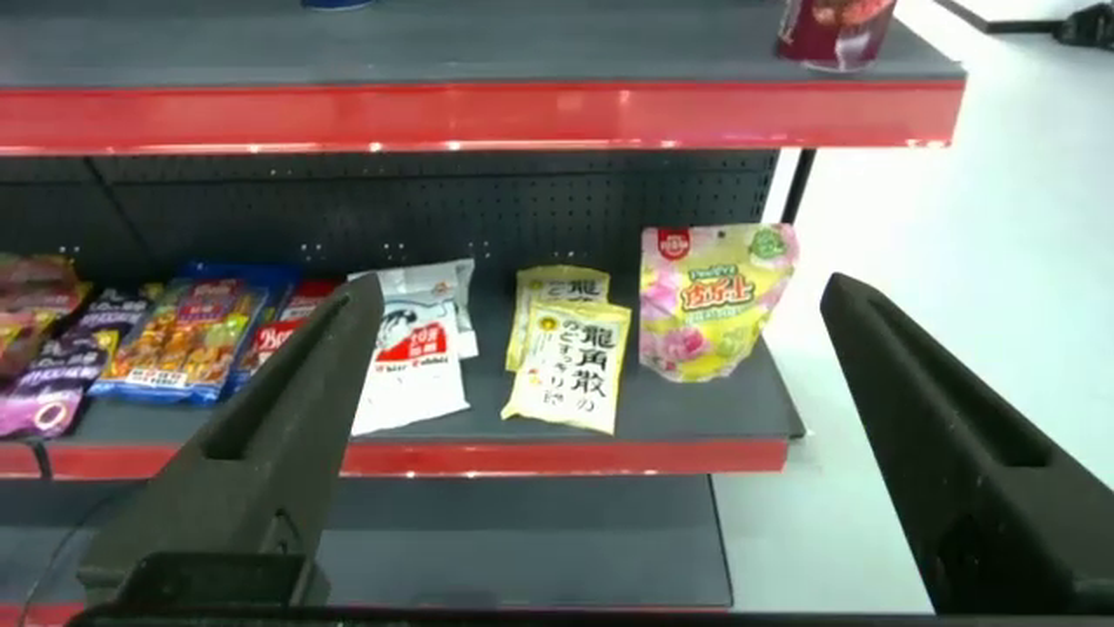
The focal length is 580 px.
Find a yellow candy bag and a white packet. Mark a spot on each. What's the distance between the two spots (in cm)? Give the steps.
Yellow candy bag: pixel (718, 269), depth ≈ 63.3 cm
White packet: pixel (411, 392), depth ≈ 69.3 cm
Difference in the image plane ≈ 37.8 cm
Depth difference = 69.3 - 63.3 = 6.0 cm
Distance = sqrt(difference in the image plane^2 + depth difference^2) = sqrt(37.8^2 + 6.0^2) = 38.3 cm
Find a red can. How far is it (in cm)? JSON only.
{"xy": [832, 28], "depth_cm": 35.1}
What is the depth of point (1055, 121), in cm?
237.8
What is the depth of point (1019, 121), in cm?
237.0
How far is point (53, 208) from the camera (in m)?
0.80
